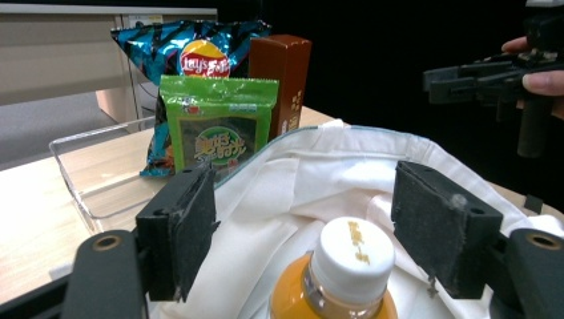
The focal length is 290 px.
In the real scene, the bottle at (337, 279) and point (127, 254) are separated by 0.076m, point to point.
Seen from the camera, the bottle at (337, 279) lies at a depth of 0.109m.
The 3D distance between point (421, 129) and point (41, 209) comes to 1.133m.
The nearer to the camera, of point (268, 79) and point (516, 237), is point (516, 237).
Judging by eye, point (460, 164) is 0.265m from the camera.
